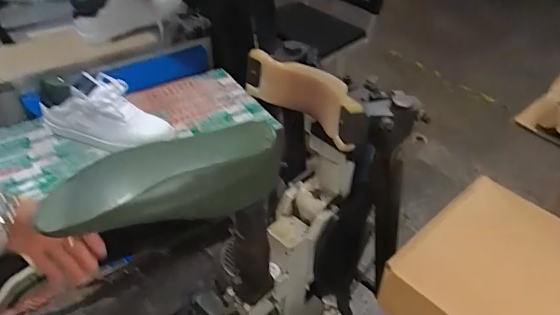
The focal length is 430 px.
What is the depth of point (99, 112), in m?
0.910
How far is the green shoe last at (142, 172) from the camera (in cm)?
52.1
